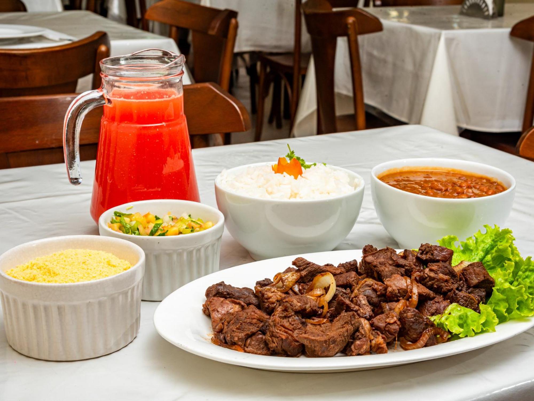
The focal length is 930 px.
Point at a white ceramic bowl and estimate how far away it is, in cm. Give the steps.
Position in the image: (289, 219)
Endpoints: (224, 219), (357, 217)
Apparent size = √((357 − 224)² + (219 − 217)²) = 133 px
Real size ≈ 13.8 cm
Distance from the camera = focal length × real size / apparent size = 930 × 13.8 / 133 = 96.5 cm
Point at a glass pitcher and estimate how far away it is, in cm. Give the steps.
Position in the image: (135, 132)
Endpoints: (130, 201), (143, 50)
Apparent size = √((143 − 130)² + (201 − 50)²) = 152 px
Real size ≈ 16.4 cm
Distance from the camera = focal length × real size / apparent size = 930 × 16.4 / 152 = 100.3 cm
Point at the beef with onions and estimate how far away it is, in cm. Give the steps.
Position in the image: (347, 303)
Endpoints: (213, 323), (493, 282)
Apparent size = √((493 − 213)² + (323 − 282)²) = 283 px
Real size ≈ 25.2 cm
Distance from the camera = focal length × real size / apparent size = 930 × 25.2 / 283 = 82.8 cm
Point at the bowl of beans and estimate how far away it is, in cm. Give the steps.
Position in the image: (439, 197)
Endpoints: (372, 200), (513, 195)
Apparent size = √((513 − 372)² + (200 − 195)²) = 141 px
Real size ≈ 15.2 cm
Distance from the camera = focal length × real size / apparent size = 930 × 15.2 / 141 = 100.3 cm
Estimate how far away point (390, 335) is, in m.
0.792
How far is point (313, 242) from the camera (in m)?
0.979
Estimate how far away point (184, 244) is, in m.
0.893
